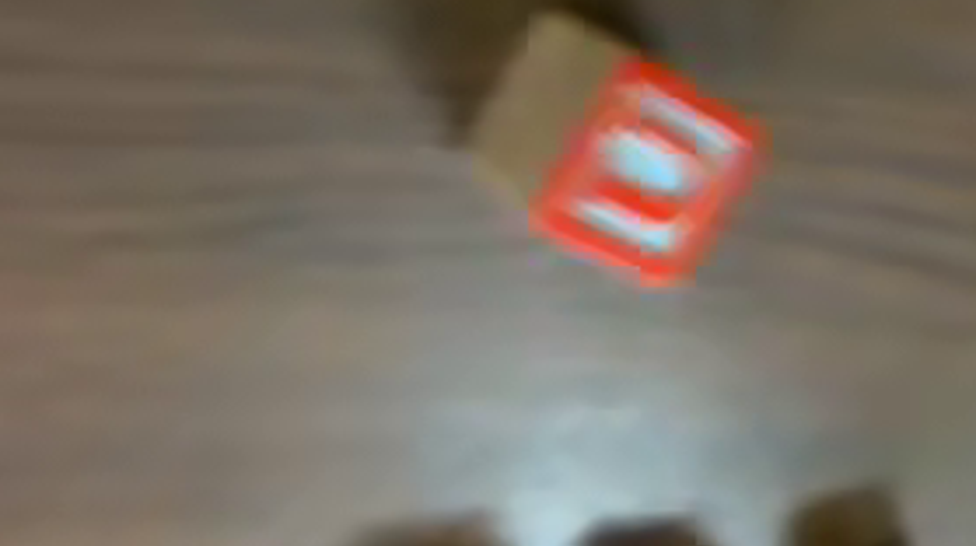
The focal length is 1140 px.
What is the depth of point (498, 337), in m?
0.21
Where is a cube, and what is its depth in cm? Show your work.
Position in the image: (620, 159)
Opposite edges: (498, 88), (720, 222)
Size in the image = √((720 − 498)² + (222 − 88)²) = 259 px
Physical size ≈ 4.2 cm
Depth = focal length × physical size ÷ size in the image = 1140 × 4.2 ÷ 259 = 18.5 cm
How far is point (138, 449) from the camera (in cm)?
19.0
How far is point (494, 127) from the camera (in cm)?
18.6
